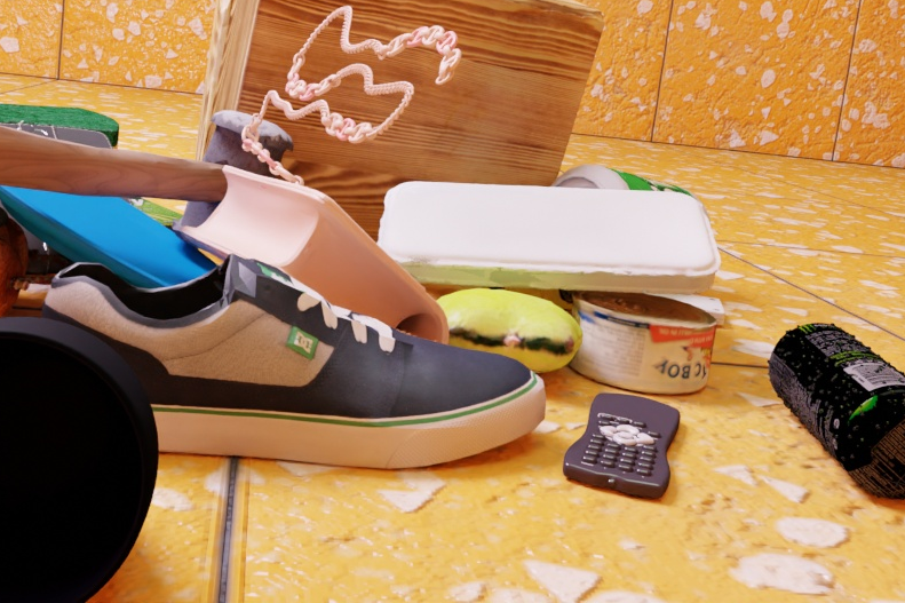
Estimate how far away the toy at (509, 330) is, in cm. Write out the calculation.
Edge pixels: (437, 302), (579, 348)
True size ≈ 8.8 cm
Apparent size = √((579 - 437)² + (348 - 302)²) = 149 px
Focal length ≈ 1050 px
Distance from the camera = focal length × true size / apparent size = 1050 × 8.8 / 149 = 62.0 cm
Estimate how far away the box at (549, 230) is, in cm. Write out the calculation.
Edge pixels: (378, 230), (716, 243)
True size ≈ 22.5 cm
Apparent size = √((716 - 378)² + (243 - 230)²) = 338 px
Distance from the camera = focal length × true size / apparent size = 1050 × 22.5 / 338 = 69.9 cm
